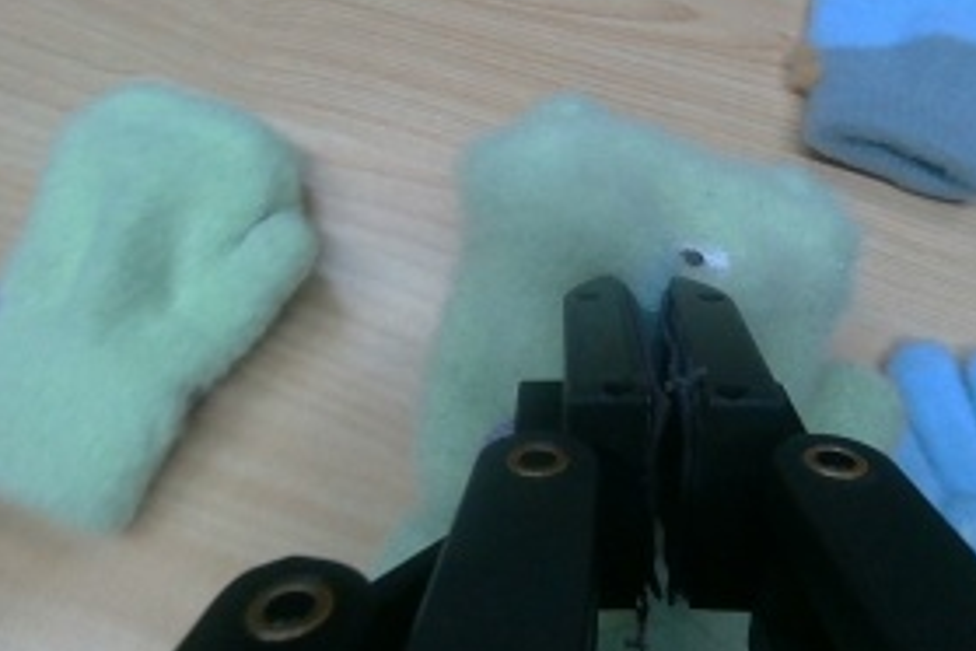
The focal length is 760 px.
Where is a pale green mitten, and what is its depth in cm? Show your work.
Location: (162, 257)
Edges: (16, 501), (239, 108)
Size in the image = √((239 - 16)² + (501 - 108)²) = 452 px
Physical size ≈ 10.8 cm
Distance from the camera = focal length × physical size / size in the image = 760 × 10.8 / 452 = 18.2 cm
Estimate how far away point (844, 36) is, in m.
0.249
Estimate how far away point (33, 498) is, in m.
0.162
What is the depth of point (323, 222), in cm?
21.7
